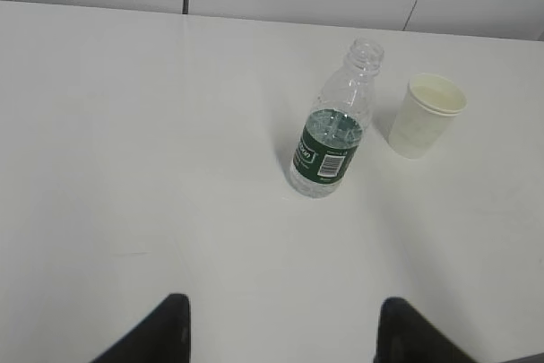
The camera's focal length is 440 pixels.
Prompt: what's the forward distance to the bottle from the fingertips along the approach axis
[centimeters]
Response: 31.6

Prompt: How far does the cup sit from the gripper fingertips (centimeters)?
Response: 44.4

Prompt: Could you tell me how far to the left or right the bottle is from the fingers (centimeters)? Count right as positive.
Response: +4.7

